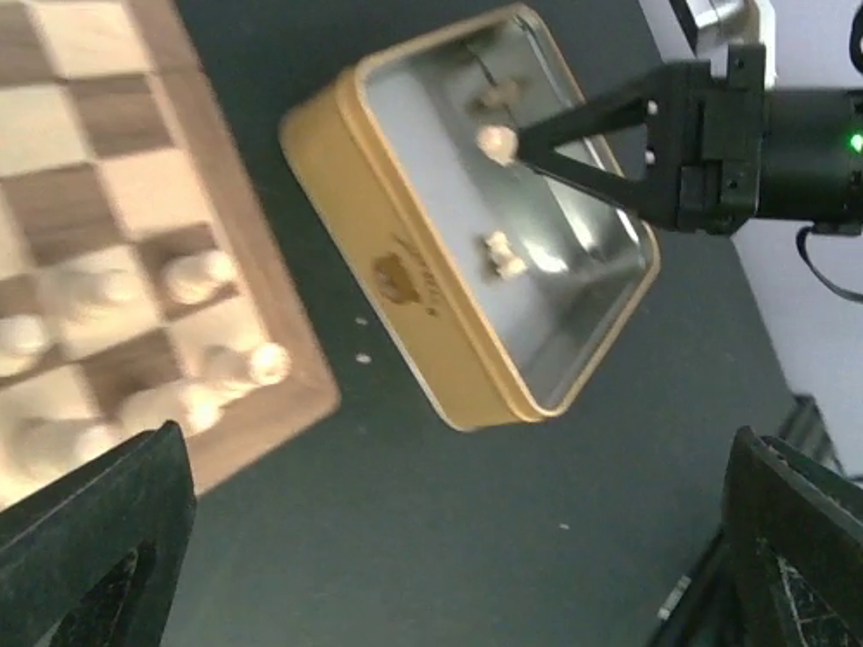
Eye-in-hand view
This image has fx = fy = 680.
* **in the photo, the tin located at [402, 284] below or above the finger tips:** above
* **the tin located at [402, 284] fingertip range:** 8.6 in
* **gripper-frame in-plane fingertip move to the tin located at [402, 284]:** 1.1 in to the left, then 3.3 in down
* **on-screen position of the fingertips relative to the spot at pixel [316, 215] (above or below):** below
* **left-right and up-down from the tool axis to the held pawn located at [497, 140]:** 0.6 in to the right, then 1.0 in down
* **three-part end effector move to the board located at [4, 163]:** 5.5 in to the left, then 0.1 in up, then 4.7 in forward
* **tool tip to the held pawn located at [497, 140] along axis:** 9.1 in
